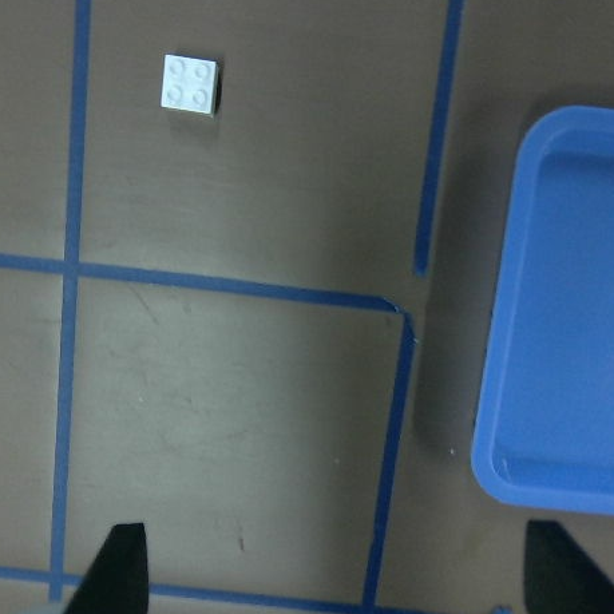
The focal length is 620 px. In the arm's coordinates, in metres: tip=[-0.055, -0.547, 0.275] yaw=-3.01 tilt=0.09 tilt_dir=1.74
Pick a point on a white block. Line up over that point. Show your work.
White block: at (190, 79)
Where the gripper would land: (307, 310)
Error right in the image ≈ -0.075 m
Error up in the image ≈ 0.155 m
Image right, in the arm's axes = (cos(yaw), sin(yaw)) = (cos(-3.01), sin(-3.01)) = (-0.991, -0.131)
Image up, in the arm's axes = (-sin(yaw), cos(yaw)) = (0.131, -0.991)
Move = error right × image right + error up × image up = -0.075 × (-0.991, -0.131) + 0.155 × (0.131, -0.991) = (0.095, -0.144) m
New position = tip + move = (-0.055, -0.547) + (0.095, -0.144) = (0.040, -0.691) m
Distance to move = √(0.095² + (-0.144)²) = 0.173 m
Already lined up (within 0.02 m)? 0.173 ≥ 0.02, so no
